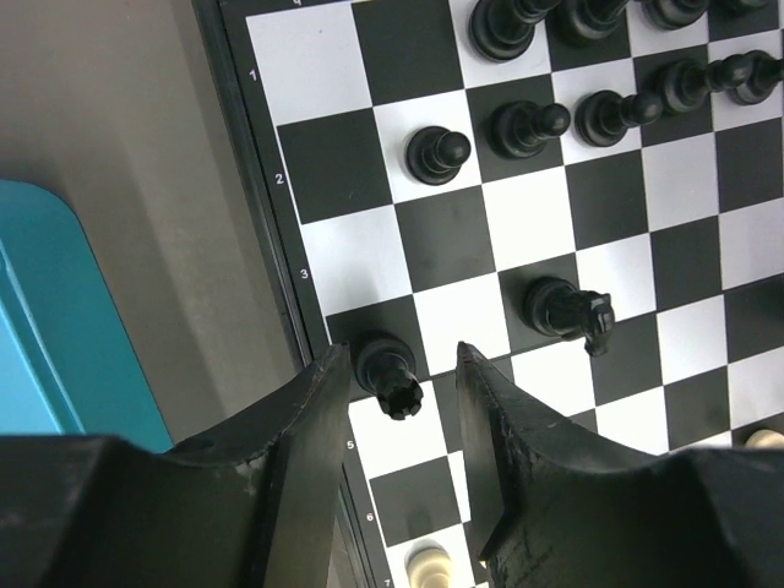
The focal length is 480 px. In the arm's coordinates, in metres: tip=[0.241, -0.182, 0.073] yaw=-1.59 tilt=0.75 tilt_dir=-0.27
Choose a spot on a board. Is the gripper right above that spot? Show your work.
Board: at (665, 219)
Going straight down, the gripper lands at: (379, 329)
Error right in the image ≈ 0.125 m
Error up in the image ≈ 0.041 m
Image right, in the arm's axes = (cos(yaw), sin(yaw)) = (cos(-1.59), sin(-1.59)) = (-0.019, -1.000)
Image up, in the arm's axes = (-sin(yaw), cos(yaw)) = (1.000, -0.019)
Move = error right × image right + error up × image up = 0.125 × (-0.019, -1.000) + 0.041 × (1.000, -0.019) = (0.039, -0.126) m
New position = tip + move = (0.241, -0.182) + (0.039, -0.126) = (0.280, -0.308) m
Distance to move = √(0.039² + (-0.126)²) = 0.132 m
Lined up (within 0.02 m)? 0.132 ≥ 0.02, so no
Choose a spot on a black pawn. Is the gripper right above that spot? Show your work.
Black pawn: at (608, 115)
Going straight down, the gripper lands at: (379, 329)
Error right in the image ≈ 0.085 m
Error up in the image ≈ 0.080 m
Image right, in the arm's axes = (cos(yaw), sin(yaw)) = (cos(-1.59), sin(-1.59)) = (-0.019, -1.000)
Image up, in the arm's axes = (-sin(yaw), cos(yaw)) = (1.000, -0.019)
Move = error right × image right + error up × image up = 0.085 × (-0.019, -1.000) + 0.080 × (1.000, -0.019) = (0.078, -0.087) m
New position = tip + move = (0.241, -0.182) + (0.078, -0.087) = (0.319, -0.269) m
Distance to move = √(0.078² + (-0.087)²) = 0.117 m
Lined up (within 0.02 m)? 0.117 ≥ 0.02, so no
